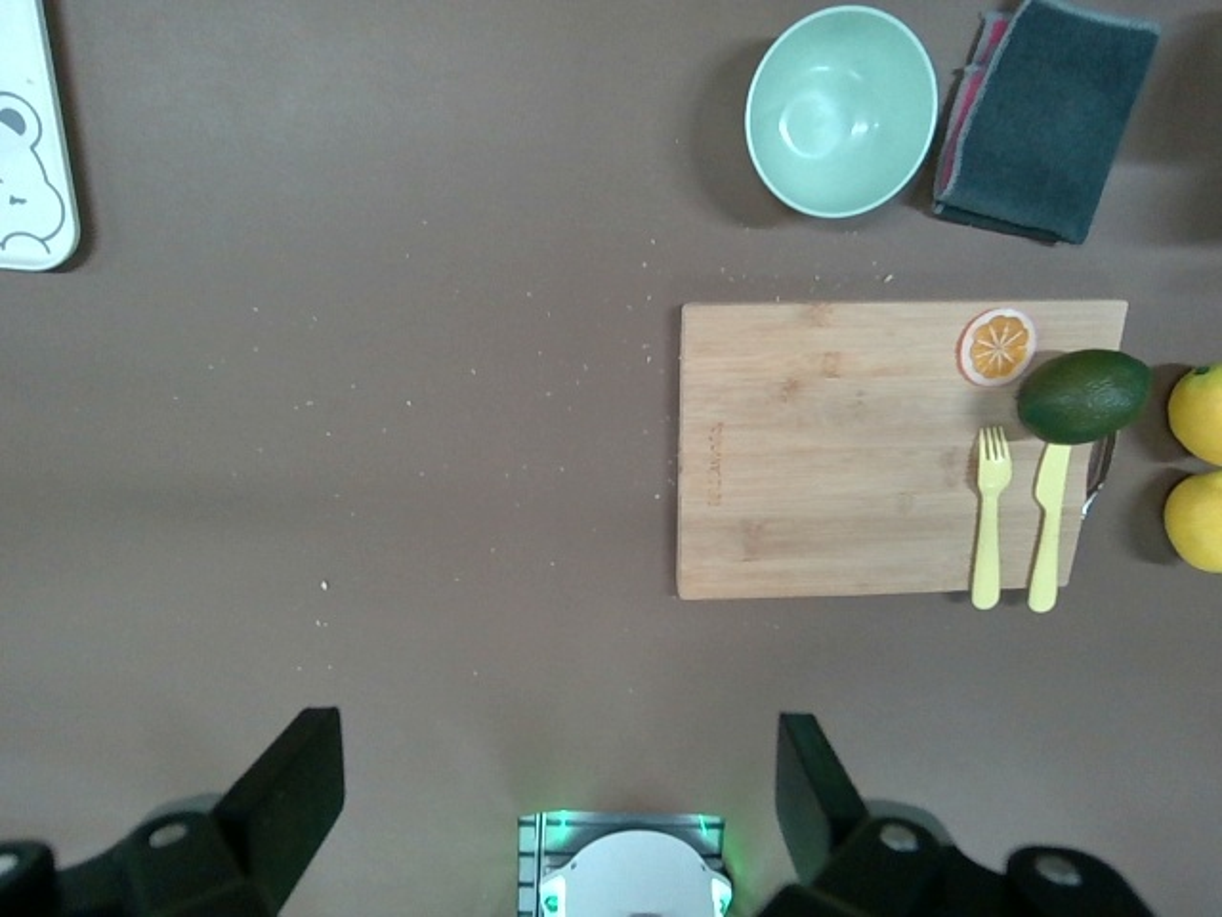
Which sits closer to the camera, the green bowl at [842, 100] or the yellow fork at [995, 469], in this frame? Answer in a sentence. -> Looking at the green bowl at [842, 100] and the yellow fork at [995, 469], what sits nearer the lens is the green bowl.
Does the orange slice at [999, 339] surpass 0.077 m in width? -> No.
Estimate the camera's range to the cutting board at [829, 415]. Answer in a sentence. -> From the lens, the cutting board at [829, 415] is about 0.556 m away.
Taking depth into account, what's the distance between the white plate at [41, 228] and the cutting board at [829, 415]? Answer in a sentence. -> The estimated distance from the cutting board at [829, 415] to the white plate at [41, 228] is 0.573 m.
